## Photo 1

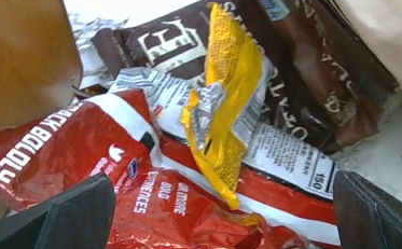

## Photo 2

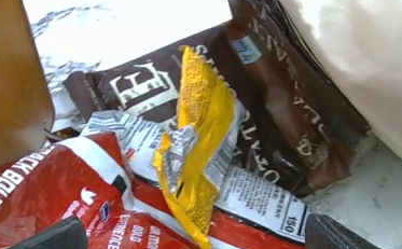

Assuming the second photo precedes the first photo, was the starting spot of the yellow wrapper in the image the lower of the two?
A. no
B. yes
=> B. yes
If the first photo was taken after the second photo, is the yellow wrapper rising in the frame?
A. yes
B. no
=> A. yes
